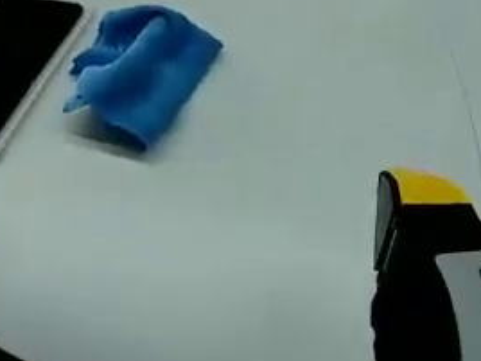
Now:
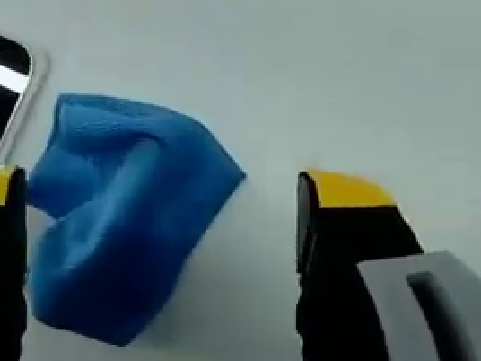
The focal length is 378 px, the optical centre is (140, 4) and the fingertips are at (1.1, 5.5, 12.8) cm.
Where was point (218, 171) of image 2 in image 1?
[204, 40]
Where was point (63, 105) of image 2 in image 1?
[105, 15]
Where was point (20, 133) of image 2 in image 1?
[73, 45]
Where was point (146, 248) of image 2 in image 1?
[159, 77]
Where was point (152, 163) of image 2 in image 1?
[161, 30]
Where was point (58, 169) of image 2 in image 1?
[100, 52]
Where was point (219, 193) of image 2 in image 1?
[206, 55]
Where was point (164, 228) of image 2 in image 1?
[170, 70]
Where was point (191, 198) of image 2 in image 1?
[187, 55]
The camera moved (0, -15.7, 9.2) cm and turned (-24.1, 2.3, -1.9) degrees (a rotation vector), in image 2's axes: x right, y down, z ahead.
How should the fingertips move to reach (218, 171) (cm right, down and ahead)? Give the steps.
Same point in image 1: (204, 40)
Lens distortion: significant, but it mostly cancels in the depth
With the camera's turn undone = (204, 40) rotated by (24.1, -2.3, 1.9) degrees = (193, -121)
Disparity in y = -121 - 171 = -292 px
Pixels from centre = -121 - 4 = -125 px
Depth = (focal length * move down - pixels from centre * move ahead) / disparity = (378 * (-15.7) - (-125) * 9.2) / (-292) = (-5934.6 - (-1150)) / (-292) = -4784.6 / (-292) = 16.4 cm
Right of the camera: about 3.6 cm
Down from the camera: about 7.9 cm
Offset = (right, down, depth) - fingertips = (3.6, 7.9, 16.4) - (1.1, 5.5, 12.8) = (2.5, 2.4, 3.6) cm
Would the fingertips close on that exact spot? no
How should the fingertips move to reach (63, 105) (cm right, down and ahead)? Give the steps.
Same point in image 1: (105, 15)
Lens distortion: small
With the camera's turn undone = (105, 15) rotated by (24.1, -2.3, 1.9) degrees = (88, -154)
Disparity in y = -154 - 105 = -259 px
Pixels from centre = -154 - 4 = -158 px
Depth = (focal length * move down - pixels from centre * move ahead) / disparity = (378 * (-15.7) - (-158) * 9.2) / (-259) = (-5934.6 - (-1453.6)) / (-259) = -4481 / (-259) = 17.3 cm
Right of the camera: about -3.7 cm
Down from the camera: about 4.8 cm
Offset = (right, down, depth) - fingertips = (-3.7, 4.8, 17.3) - (1.1, 5.5, 12.8) = (-4.8, -0.7, 4.5) cm
Would the fingertips close on that exact spot? no
